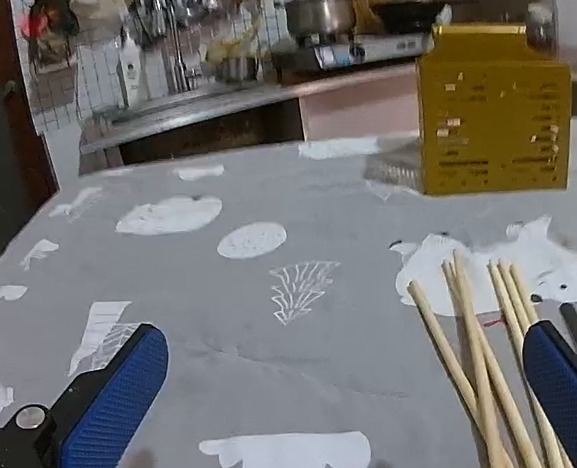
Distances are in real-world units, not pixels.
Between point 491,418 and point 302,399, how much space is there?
96 millimetres

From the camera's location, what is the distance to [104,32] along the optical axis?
134.5 cm

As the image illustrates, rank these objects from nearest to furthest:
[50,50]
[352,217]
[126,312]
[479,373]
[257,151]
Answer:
[479,373] → [126,312] → [352,217] → [257,151] → [50,50]

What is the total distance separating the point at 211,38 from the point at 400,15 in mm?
721

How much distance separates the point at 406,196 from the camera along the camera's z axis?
41.0cm

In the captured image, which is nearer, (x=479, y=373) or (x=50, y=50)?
(x=479, y=373)

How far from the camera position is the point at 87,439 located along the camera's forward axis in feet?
0.24

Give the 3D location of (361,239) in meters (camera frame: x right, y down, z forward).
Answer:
(0.060, 0.005, 0.354)

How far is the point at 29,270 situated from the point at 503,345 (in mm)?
411

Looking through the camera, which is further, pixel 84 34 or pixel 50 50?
pixel 84 34

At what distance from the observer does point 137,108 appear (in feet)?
4.38

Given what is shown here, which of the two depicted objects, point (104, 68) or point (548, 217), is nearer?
point (548, 217)

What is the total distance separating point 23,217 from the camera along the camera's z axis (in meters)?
1.46

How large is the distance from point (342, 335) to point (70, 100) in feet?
4.94

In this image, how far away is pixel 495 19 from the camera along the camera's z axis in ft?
6.15

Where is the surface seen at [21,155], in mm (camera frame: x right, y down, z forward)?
(-1010, -269, 1374)

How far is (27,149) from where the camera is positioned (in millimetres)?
1376

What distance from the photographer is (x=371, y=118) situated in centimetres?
135.2

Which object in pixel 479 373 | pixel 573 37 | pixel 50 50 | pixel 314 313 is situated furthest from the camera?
pixel 573 37

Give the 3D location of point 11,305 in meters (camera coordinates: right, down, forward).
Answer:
(-0.247, 0.066, 0.322)

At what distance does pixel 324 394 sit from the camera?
215 mm

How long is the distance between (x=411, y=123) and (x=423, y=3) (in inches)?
18.72
